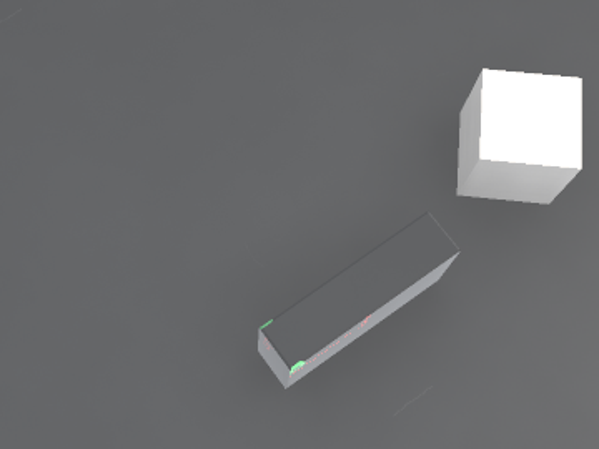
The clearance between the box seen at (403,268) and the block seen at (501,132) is 2.7 cm.
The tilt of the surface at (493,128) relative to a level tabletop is 0°.
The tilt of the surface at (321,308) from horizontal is 0°.
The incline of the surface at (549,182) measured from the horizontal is 90°.
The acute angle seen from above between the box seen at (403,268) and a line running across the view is 36°.
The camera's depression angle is 71°.
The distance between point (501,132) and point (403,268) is 6.1 cm.
